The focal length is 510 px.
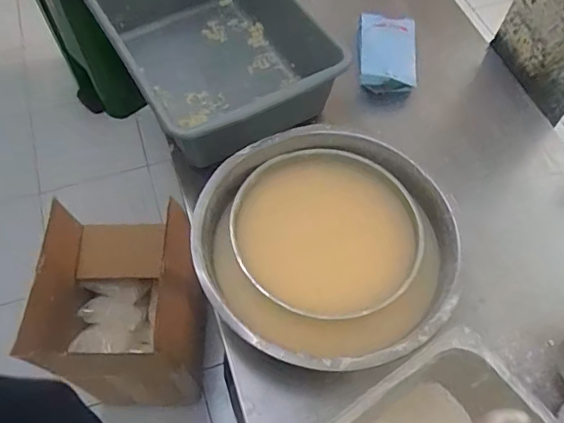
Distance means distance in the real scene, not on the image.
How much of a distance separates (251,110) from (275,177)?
0.117 metres

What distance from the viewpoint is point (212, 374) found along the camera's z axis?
1384 mm

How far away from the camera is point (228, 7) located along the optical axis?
1148mm

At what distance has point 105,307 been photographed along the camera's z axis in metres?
1.292

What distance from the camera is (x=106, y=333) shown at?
1268 mm

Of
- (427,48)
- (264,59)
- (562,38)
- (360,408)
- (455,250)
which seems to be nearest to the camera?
(360,408)

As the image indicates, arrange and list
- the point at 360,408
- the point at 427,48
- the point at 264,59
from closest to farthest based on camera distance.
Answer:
the point at 360,408, the point at 264,59, the point at 427,48

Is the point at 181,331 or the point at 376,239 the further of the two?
the point at 181,331

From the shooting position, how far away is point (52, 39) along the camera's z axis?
1876 mm

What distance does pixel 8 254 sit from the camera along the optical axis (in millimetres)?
1934

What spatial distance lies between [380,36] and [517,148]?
0.361 meters

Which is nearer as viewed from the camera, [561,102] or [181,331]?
[561,102]

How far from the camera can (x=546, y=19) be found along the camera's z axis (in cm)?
92.0

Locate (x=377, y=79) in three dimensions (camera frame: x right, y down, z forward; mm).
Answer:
(185, -254, 994)

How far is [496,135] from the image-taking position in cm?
97.2

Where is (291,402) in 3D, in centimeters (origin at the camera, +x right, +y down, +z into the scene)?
(1.3, 27.3, 73.5)

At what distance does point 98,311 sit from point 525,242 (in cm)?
99.0

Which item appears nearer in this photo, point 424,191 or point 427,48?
point 424,191

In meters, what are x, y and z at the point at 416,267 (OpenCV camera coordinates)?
(0.194, 0.081, 0.743)

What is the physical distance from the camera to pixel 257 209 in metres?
0.804

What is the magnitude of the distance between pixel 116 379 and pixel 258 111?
0.660m

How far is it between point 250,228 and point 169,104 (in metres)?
0.350

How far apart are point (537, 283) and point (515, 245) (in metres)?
0.074
